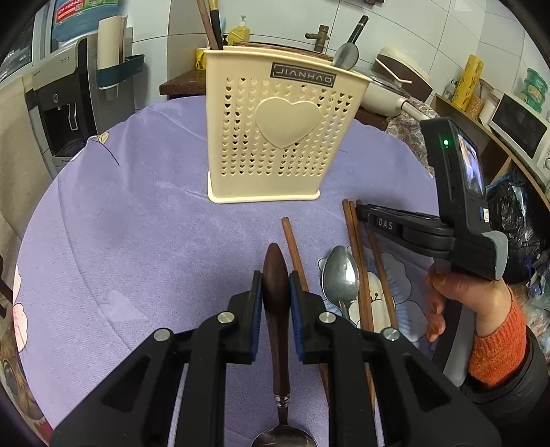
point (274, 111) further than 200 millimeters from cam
No
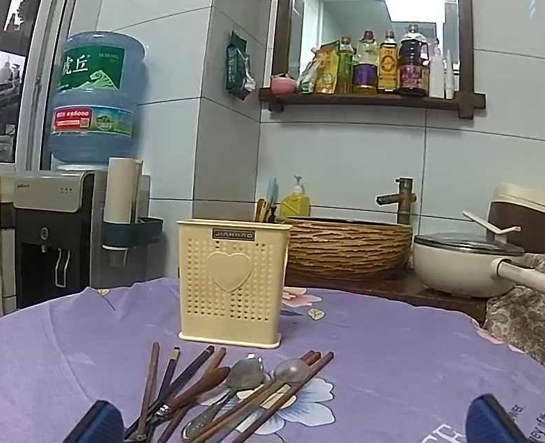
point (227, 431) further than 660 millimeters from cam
No
